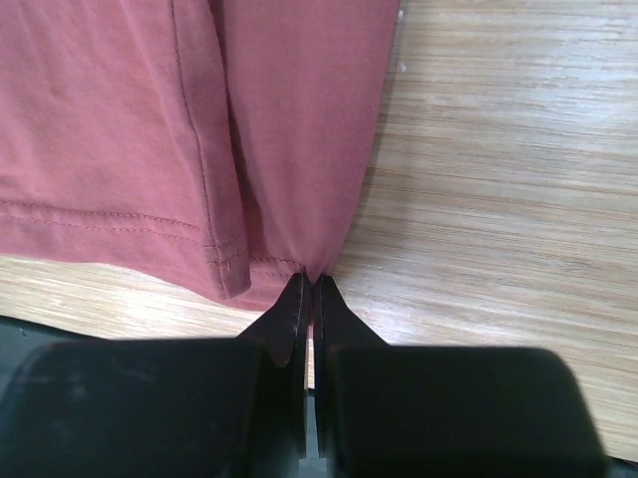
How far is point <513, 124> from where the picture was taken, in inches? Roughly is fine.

Somewhere near 4 in.

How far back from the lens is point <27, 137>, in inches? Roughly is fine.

Around 6 in.

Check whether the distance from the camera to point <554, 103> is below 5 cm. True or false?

false

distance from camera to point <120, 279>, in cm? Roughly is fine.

Roughly 19 cm.

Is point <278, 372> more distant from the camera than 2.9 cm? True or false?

true

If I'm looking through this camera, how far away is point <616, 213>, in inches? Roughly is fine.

It's about 4 in away.

